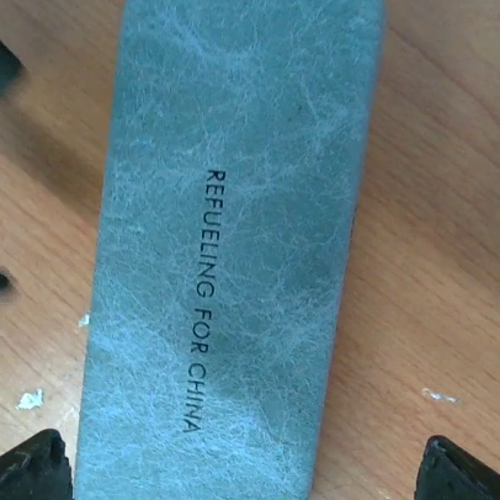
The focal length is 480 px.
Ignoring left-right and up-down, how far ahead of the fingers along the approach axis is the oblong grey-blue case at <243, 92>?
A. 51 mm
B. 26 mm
A.
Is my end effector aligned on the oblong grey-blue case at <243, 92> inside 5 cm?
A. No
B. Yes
A.
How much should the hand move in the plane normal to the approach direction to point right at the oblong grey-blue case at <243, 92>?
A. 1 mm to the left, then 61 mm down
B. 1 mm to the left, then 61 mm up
B.
